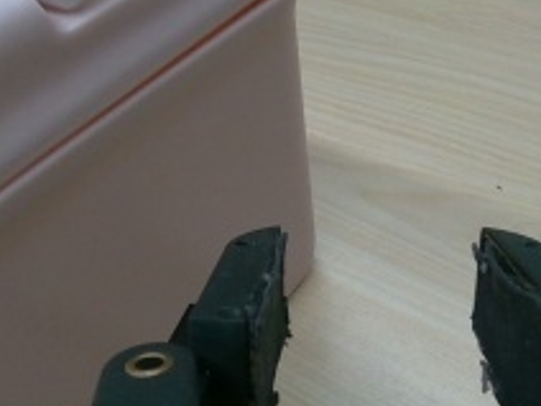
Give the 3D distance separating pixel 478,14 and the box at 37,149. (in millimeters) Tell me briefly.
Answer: The 3D distance between pixel 478,14 and the box at 37,149 comes to 357 millimeters.
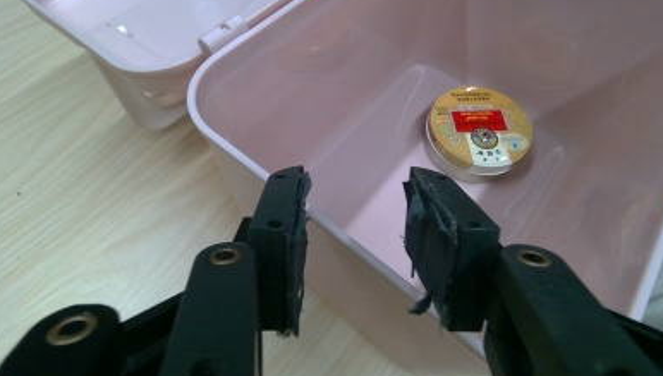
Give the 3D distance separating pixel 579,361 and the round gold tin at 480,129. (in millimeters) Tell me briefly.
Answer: The 3D distance between pixel 579,361 and the round gold tin at 480,129 comes to 226 millimeters.
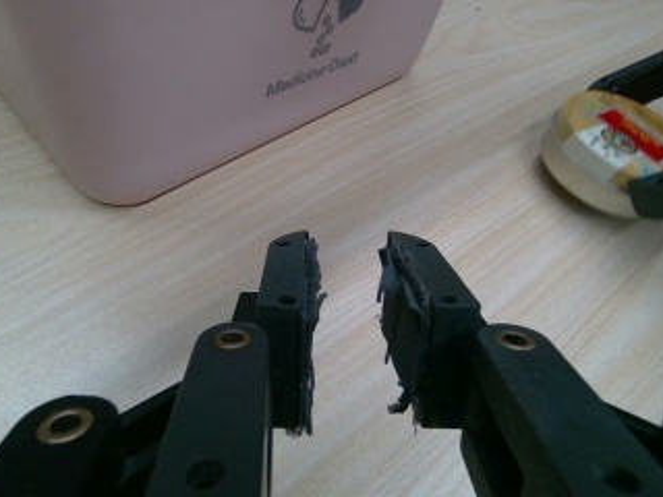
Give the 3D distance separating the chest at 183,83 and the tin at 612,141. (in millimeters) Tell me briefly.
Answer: The 3D distance between the chest at 183,83 and the tin at 612,141 comes to 195 millimeters.
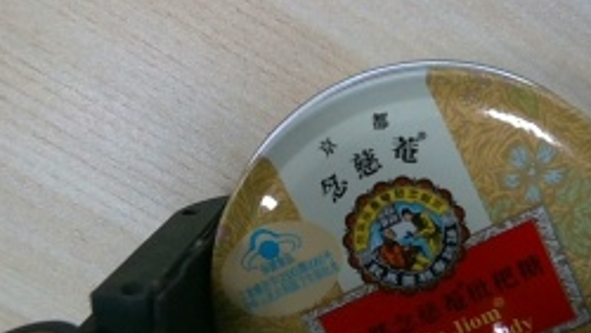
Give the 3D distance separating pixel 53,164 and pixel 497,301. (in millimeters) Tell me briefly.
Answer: The 3D distance between pixel 53,164 and pixel 497,301 comes to 87 millimeters.
